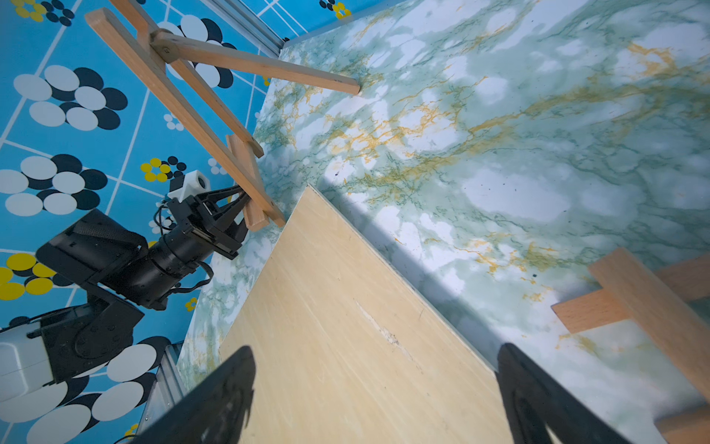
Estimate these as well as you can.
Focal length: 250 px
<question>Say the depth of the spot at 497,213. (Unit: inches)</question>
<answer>about 8.8 in</answer>
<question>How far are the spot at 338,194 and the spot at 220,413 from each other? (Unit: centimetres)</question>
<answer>about 28.0 cm</answer>
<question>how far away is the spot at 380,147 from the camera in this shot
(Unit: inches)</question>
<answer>about 12.7 in</answer>
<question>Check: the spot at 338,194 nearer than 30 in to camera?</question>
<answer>yes</answer>
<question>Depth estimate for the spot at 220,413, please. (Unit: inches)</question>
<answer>about 3.2 in</answer>
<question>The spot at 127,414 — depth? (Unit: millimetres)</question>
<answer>about 546 mm</answer>
